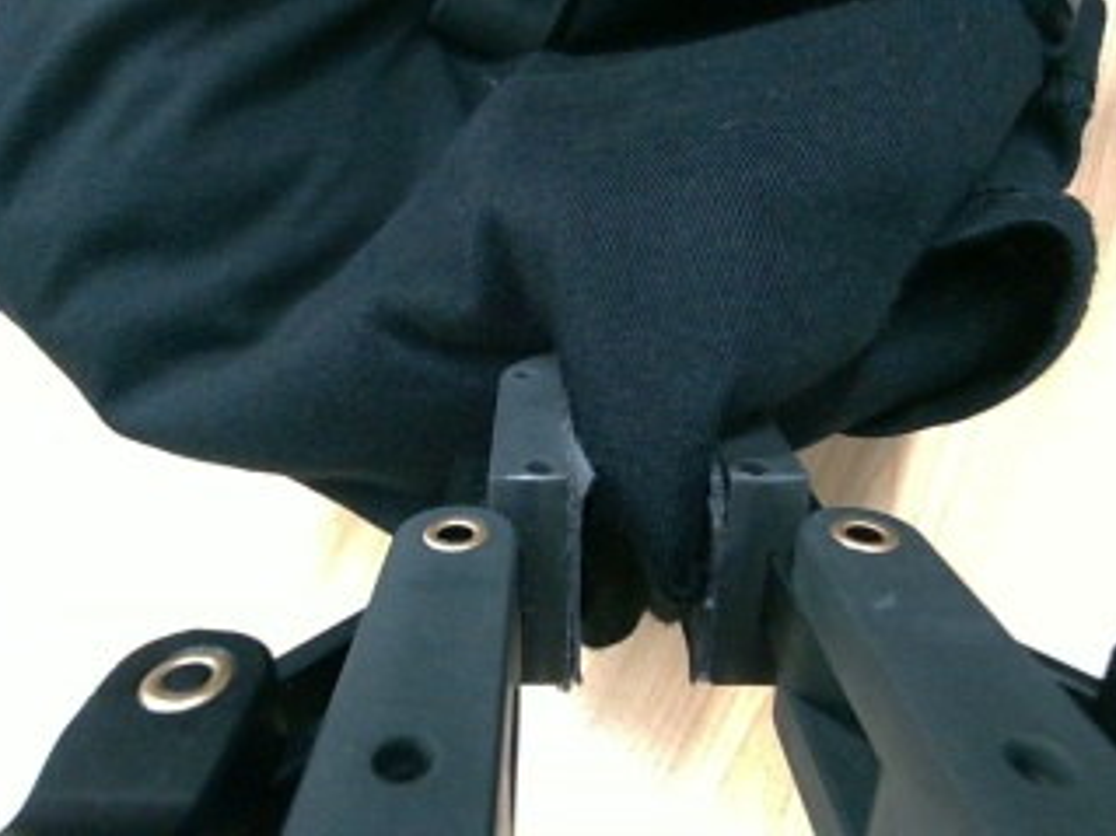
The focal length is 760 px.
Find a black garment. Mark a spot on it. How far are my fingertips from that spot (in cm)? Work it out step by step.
Where the fingertips would meet: at (620, 430), depth: about 11.2 cm
Black garment: at (309, 211), depth: about 15.6 cm
Forward = object depth - fingertip depth = 15.6 - 11.2 = 4.4 cm
Right of the fingertips: about -6.0 cm
Down from the fingertips: about -4.4 cm
Straight-line distance = sqrt(forward^2 + right^2 + down^2) = sqrt(4.4^2 + (-6.0)^2 + (-4.4)^2) = 8.6 cm
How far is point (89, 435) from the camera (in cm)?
33.4
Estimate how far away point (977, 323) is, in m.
0.116
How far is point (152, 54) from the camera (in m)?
0.143
